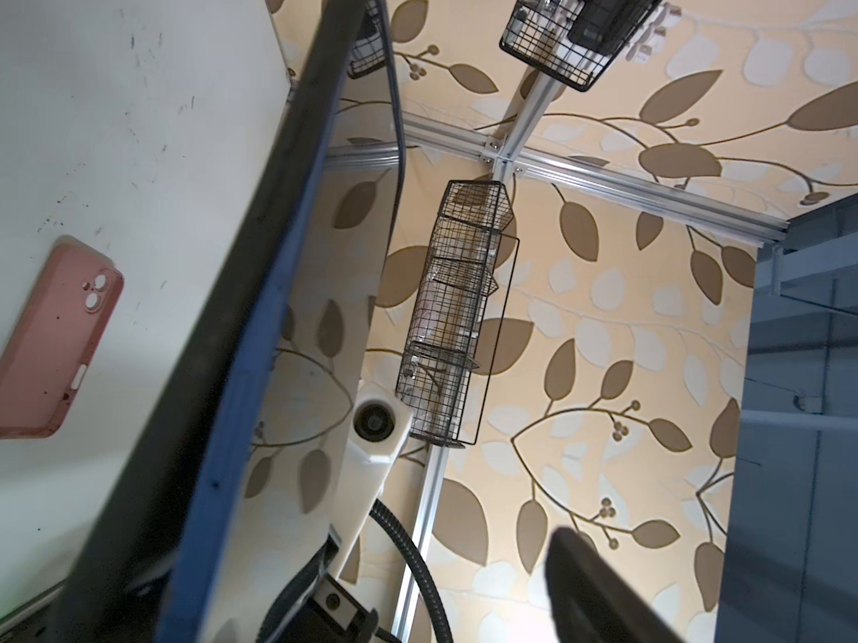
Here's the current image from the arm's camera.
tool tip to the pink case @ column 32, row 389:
37.1 centimeters
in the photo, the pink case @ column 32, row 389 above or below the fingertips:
above
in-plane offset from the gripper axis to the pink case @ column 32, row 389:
29.2 centimeters left / 9.8 centimeters down
